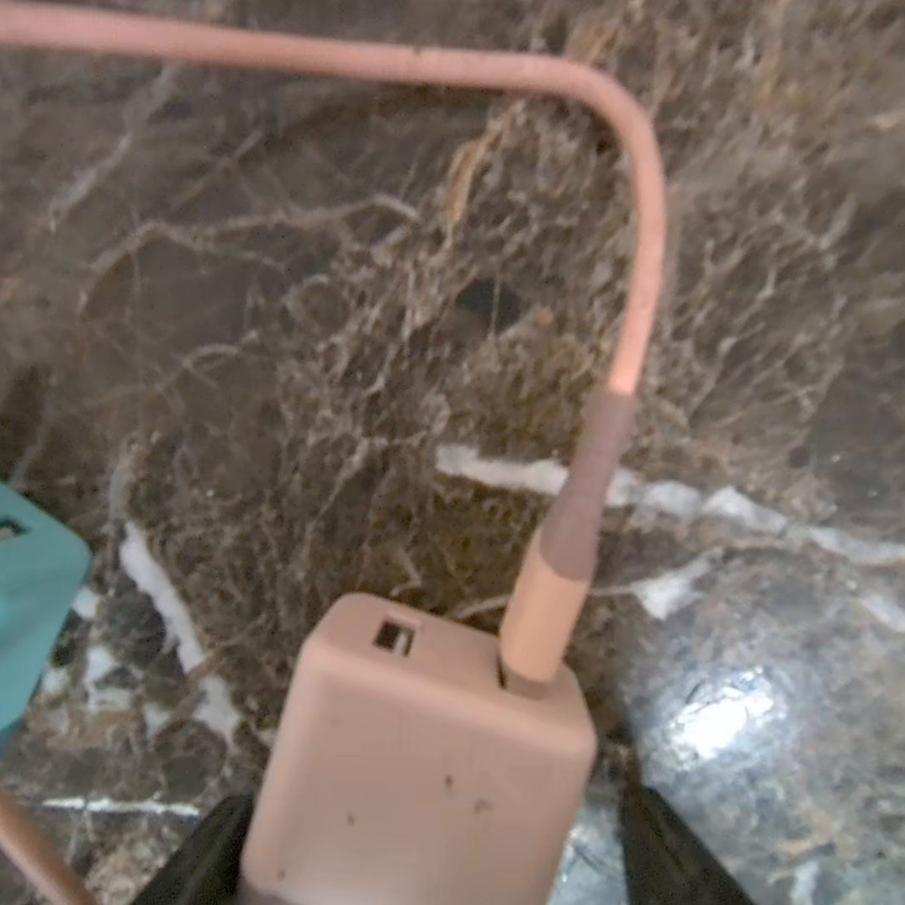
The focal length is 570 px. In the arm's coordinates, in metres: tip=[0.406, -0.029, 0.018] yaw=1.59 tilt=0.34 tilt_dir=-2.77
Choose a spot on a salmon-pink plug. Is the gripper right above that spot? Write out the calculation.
Salmon-pink plug: pixel (420, 767)
Spot straight below the gripper: (434, 820)
Offset right in the picture: about 0.000 m
Offset up in the picture: about 0.024 m
Picture right, in the arm's axes = (cos(yaw), sin(yaw)) = (cos(1.59), sin(1.59)) = (-0.019, 1.000)
Picture up, in the arm's axes = (-sin(yaw), cos(yaw)) = (-1.000, -0.019)
Move = offset right * picture right + offset up * picture up = 0.000 * (-0.019, 1.000) + 0.024 * (-1.000, -0.019) = (-0.024, 0.000) m
New position = tip + move = (0.406, -0.029) + (-0.024, 0.000) = (0.382, -0.029) m
Distance to move = sqrt((-0.024)^2 + 0.000^2) = 0.024 m
Lined up (within 0.02 m)? 0.024 >= 0.02, so no
